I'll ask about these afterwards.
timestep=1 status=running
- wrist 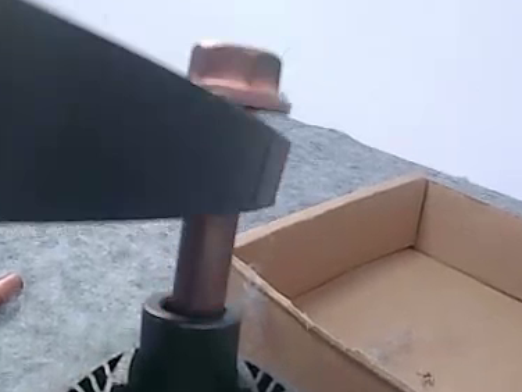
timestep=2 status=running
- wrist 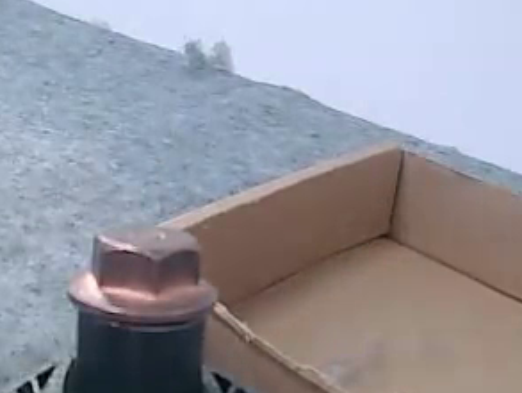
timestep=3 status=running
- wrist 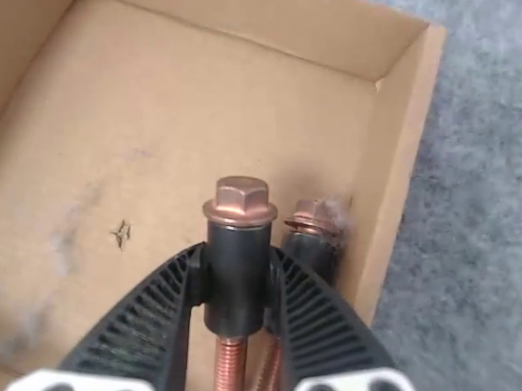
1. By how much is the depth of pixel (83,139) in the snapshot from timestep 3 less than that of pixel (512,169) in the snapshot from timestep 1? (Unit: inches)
10.4in
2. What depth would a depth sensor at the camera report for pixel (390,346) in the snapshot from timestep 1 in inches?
10.3in
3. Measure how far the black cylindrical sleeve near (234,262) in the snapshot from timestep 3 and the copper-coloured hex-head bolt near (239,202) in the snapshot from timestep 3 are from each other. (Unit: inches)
0.7in
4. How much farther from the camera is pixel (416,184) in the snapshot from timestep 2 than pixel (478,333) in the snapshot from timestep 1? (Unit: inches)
2.1in
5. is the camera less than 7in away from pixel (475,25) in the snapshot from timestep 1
no
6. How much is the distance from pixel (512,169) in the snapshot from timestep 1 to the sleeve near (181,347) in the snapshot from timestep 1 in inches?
14.8in
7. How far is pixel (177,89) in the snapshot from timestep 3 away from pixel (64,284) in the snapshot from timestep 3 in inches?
3.6in
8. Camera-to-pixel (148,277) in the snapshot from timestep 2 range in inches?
4.2in
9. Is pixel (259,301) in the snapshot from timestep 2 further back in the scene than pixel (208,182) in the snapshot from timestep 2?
no
